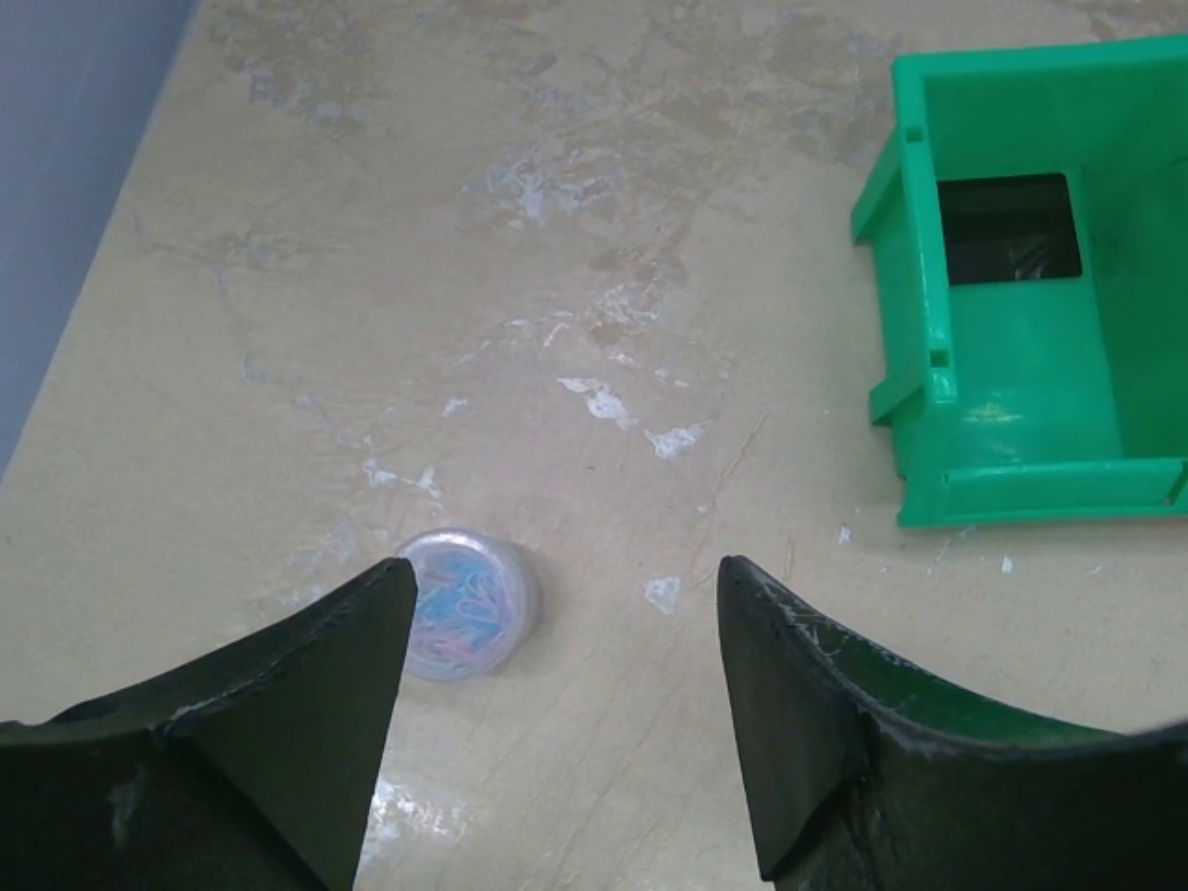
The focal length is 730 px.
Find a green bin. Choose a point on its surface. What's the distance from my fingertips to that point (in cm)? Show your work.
Where the fingertips would meet: pixel (563, 573), depth: about 14.8 cm
Green bin: pixel (1021, 212), depth: about 34.0 cm
Ahead = object depth - fingertip depth = 34.0 - 14.8 = 19.2 cm
Right of the fingertips: about 20.7 cm
Down from the fingertips: about -13.9 cm
Straight-line distance = sqrt(ahead^2 + right^2 + down^2) = sqrt(19.2^2 + 20.7^2 + (-13.9)^2) = 31.5 cm
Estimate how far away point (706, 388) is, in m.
0.341
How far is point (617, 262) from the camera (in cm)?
35.7
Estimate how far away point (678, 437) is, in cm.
33.8
